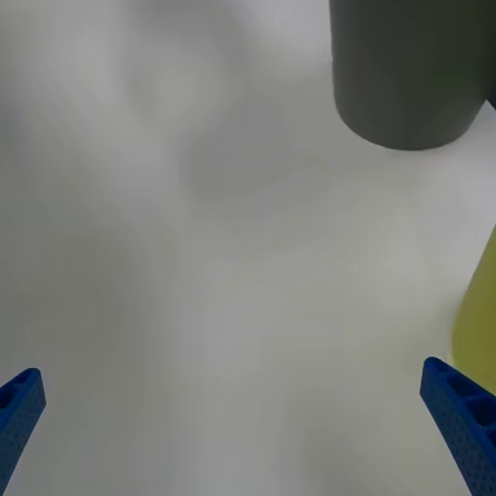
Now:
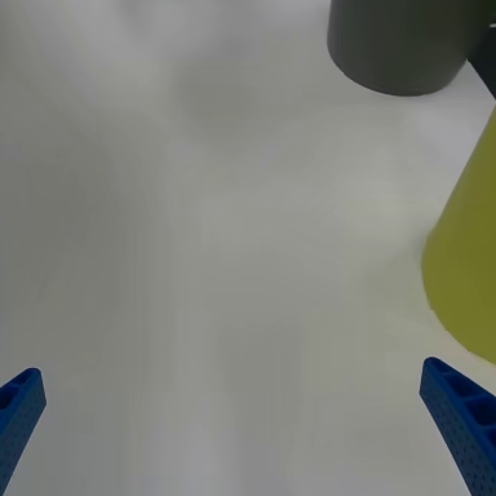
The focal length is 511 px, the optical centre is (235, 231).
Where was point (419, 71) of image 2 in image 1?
[432, 126]
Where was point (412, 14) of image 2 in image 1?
[416, 79]
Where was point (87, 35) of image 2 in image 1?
[98, 124]
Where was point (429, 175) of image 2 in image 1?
[454, 235]
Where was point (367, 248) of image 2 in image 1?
[395, 325]
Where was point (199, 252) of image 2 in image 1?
[224, 347]
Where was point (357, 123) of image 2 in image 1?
[373, 186]
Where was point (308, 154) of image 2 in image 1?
[325, 227]
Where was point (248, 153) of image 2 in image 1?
[265, 232]
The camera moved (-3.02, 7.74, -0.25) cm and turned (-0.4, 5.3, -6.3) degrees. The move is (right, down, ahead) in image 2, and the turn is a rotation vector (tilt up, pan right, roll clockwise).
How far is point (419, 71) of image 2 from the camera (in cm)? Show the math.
In image 1: (432, 126)
Lens distortion: small
Without the rotation = (432, 126) rotated by (0.4, -5.3, 6.3) degrees = (390, 145)
Disparity in y = 145 - 71 = 74 px
Pixels from centre = 145 - 231 = -86 px
Depth = (focal length * move down - pixels from centre * move ahead) / disparity = (511 * 7.74 - (-86) * (-0.25)) / 74 = (3955.14 - 21.5) / 74 = 3933.64 / 74 = 53.2 cm
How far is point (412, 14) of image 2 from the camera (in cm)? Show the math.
In image 1: (416, 79)
Lens distortion: small
Without the rotation = (416, 79) rotated by (0.4, -5.3, 6.3) degrees = (380, 97)
Disparity in y = 97 - 14 = 83 px
Pixels from centre = 97 - 231 = -134 px
Depth = (focal length * move down - pixels from centre * move ahead) / disparity = (511 * 7.74 - (-134) * (-0.25)) / 83 = (3955.14 - 33.5) / 83 = 3921.64 / 83 = 47.2 cm
